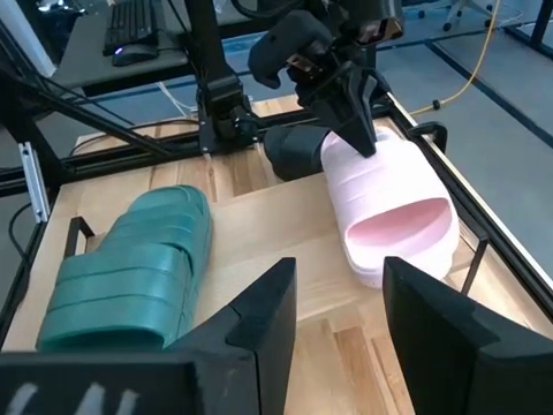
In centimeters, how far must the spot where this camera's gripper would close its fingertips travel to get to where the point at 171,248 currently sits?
24.4

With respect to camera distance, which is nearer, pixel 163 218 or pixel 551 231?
pixel 163 218

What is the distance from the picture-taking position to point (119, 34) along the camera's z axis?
1.230 m

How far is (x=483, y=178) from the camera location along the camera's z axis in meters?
1.960

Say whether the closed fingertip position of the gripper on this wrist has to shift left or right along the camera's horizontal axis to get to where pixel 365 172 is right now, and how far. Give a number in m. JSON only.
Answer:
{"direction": "right", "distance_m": 0.065}

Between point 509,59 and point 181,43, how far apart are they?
291.2 centimetres

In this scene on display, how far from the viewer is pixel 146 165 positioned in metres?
0.824

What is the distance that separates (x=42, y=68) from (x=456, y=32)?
144.94 inches

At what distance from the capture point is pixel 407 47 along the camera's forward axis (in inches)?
130.06

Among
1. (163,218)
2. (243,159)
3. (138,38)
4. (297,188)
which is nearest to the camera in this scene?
(163,218)

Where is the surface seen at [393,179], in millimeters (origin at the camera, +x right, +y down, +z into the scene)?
(107, -26, 333)

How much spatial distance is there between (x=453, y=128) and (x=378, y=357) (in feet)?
7.330

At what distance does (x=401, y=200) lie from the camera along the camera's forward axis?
316 mm

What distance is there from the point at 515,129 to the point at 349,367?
93.11 inches

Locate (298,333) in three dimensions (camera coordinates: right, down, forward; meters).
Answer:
(0.031, 0.168, 0.498)

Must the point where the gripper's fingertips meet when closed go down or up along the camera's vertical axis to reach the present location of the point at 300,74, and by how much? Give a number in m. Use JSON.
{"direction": "up", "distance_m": 0.141}

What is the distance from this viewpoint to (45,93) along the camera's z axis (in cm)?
71.4

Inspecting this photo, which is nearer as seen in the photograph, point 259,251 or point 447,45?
point 259,251

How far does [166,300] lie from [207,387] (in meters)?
0.277

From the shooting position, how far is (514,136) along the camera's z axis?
2.178 metres

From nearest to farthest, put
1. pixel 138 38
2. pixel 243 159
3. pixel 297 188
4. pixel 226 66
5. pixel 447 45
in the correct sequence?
pixel 297 188 < pixel 226 66 < pixel 243 159 < pixel 138 38 < pixel 447 45

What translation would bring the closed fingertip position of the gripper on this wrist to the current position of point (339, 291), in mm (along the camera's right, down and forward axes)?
(44, 65, 265)

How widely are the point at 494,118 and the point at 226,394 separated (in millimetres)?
2787

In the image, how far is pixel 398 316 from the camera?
90mm

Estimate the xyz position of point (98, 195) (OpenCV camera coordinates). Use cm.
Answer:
(-35.2, -2.4, 77.5)

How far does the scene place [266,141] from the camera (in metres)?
0.712

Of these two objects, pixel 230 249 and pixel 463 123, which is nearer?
pixel 230 249
